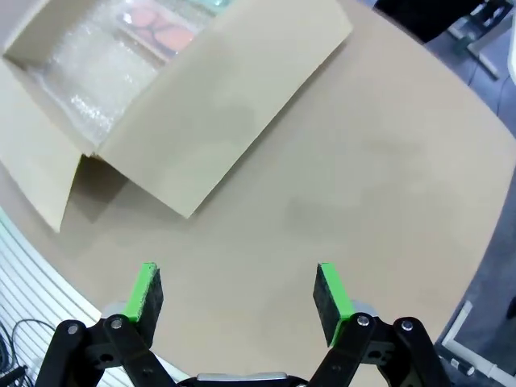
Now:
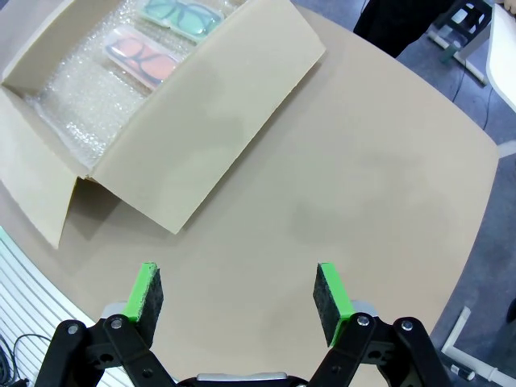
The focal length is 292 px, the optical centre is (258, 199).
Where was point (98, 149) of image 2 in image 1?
[105, 125]
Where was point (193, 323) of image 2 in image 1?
[203, 313]
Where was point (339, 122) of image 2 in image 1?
[365, 106]
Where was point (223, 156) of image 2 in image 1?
[243, 136]
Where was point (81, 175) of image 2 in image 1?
[87, 152]
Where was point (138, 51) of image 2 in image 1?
[151, 21]
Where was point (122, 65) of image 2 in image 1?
[134, 36]
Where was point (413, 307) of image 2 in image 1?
[430, 302]
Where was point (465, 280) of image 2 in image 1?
hidden
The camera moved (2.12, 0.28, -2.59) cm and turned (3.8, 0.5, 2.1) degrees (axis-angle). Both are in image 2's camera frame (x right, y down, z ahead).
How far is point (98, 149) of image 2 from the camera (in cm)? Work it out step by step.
In image 1: (105, 125)
Lens distortion: too large to triangulate
Estimated depth ≈ 37.6 cm
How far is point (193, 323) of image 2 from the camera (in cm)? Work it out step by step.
In image 1: (203, 313)
Lens distortion: too large to triangulate
Estimated depth ≈ 35.9 cm
